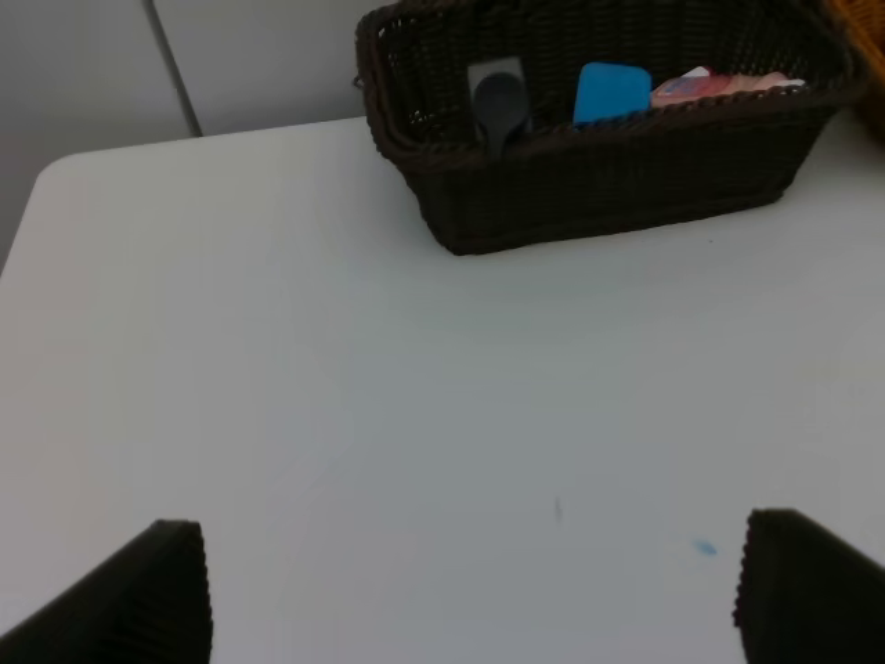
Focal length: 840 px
What is the current distance between the fingertips and the dark olive-brown basket at (716, 155)? Spell it out.
Forty-four centimetres.

